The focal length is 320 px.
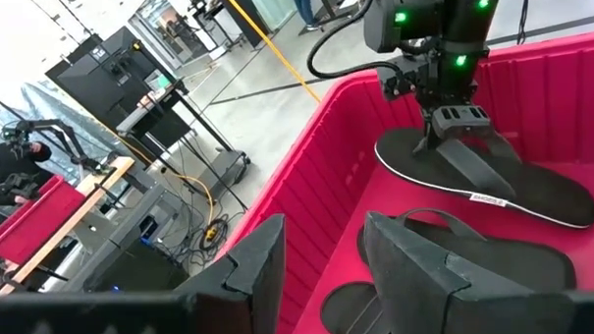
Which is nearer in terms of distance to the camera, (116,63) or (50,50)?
(116,63)

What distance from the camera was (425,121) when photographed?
1.337 ft

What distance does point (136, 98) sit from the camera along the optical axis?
2.45 meters

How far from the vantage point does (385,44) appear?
0.33 m

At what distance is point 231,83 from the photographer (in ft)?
16.54

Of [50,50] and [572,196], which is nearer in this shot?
[572,196]

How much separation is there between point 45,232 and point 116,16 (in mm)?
3689

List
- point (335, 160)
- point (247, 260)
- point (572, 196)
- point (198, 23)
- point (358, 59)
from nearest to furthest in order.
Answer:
1. point (247, 260)
2. point (572, 196)
3. point (335, 160)
4. point (358, 59)
5. point (198, 23)

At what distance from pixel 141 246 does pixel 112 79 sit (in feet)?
4.11

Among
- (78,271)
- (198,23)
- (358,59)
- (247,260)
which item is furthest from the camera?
(198,23)

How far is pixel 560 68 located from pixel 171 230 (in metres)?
2.73

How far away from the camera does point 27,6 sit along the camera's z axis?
3.43 meters

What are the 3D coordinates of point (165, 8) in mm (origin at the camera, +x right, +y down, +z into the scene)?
(-2221, -2675, 5288)

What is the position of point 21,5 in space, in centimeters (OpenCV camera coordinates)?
(-300.5, -175.9, 339.0)

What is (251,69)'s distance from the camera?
16.362 feet

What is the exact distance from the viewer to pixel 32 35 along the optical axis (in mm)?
3430

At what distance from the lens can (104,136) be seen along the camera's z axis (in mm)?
3431

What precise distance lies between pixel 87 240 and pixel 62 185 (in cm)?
44.3

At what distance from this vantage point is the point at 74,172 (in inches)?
108.85

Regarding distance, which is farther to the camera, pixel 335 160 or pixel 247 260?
pixel 335 160

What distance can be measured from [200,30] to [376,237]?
6303mm

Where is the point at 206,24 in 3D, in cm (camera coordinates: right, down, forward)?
(-162.1, -256.1, 564.5)

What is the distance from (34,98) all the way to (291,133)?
288.5 cm
